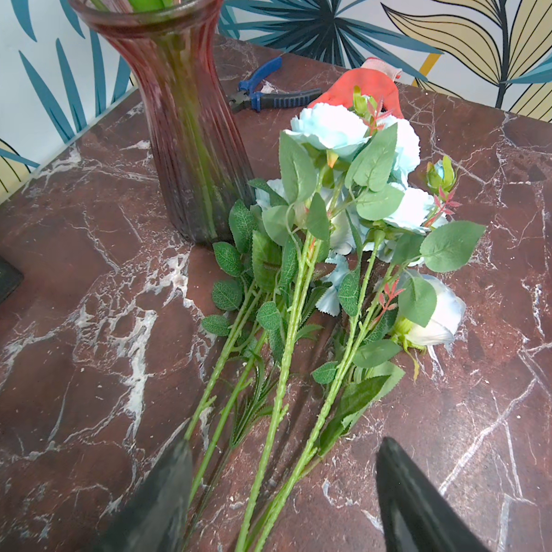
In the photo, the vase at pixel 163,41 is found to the left of the gripper.
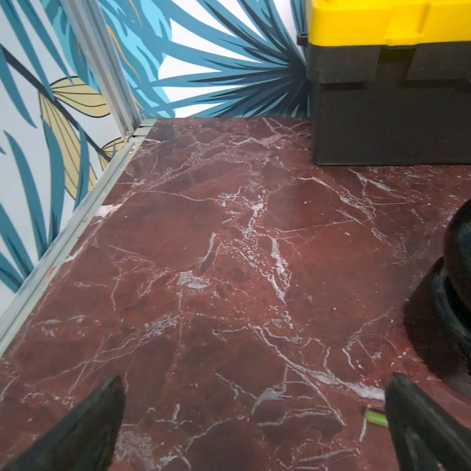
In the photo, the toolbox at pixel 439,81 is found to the right of the gripper.
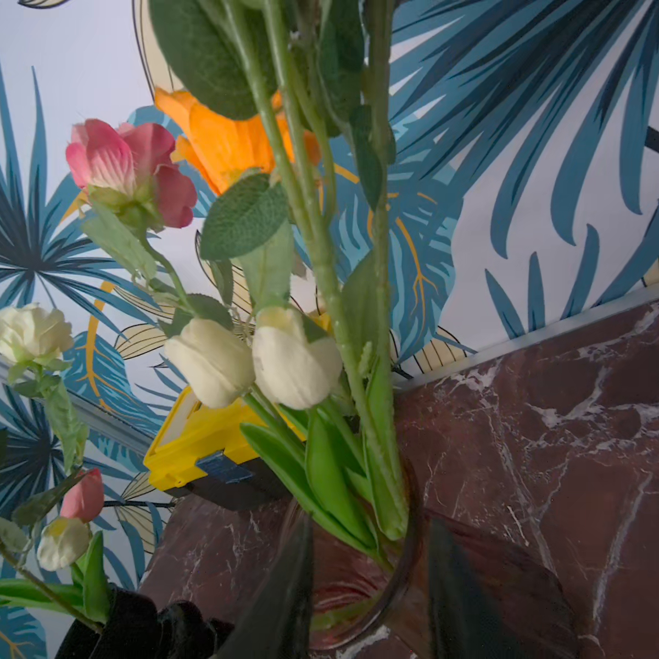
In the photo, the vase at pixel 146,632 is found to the left of the gripper.
